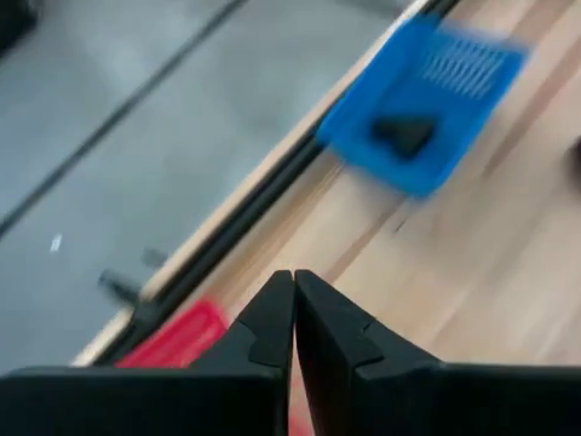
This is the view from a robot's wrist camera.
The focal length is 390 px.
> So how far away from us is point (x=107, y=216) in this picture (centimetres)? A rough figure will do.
151 cm.
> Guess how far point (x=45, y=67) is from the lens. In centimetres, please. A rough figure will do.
201 cm.
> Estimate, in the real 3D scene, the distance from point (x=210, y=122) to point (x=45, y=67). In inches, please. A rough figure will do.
45 in.
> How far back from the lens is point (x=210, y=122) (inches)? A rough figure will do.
63 in.
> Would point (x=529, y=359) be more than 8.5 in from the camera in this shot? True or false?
True.
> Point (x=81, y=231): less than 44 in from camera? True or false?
False.
